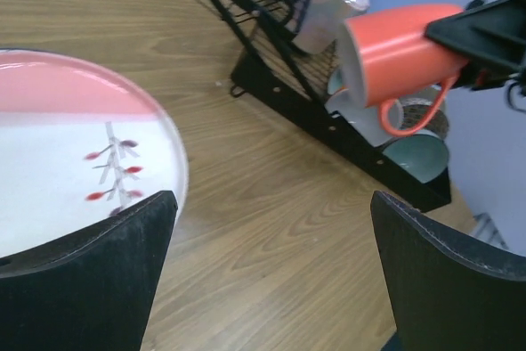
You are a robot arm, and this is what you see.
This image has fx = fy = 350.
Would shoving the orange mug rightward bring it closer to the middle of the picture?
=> no
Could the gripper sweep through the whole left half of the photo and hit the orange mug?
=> no
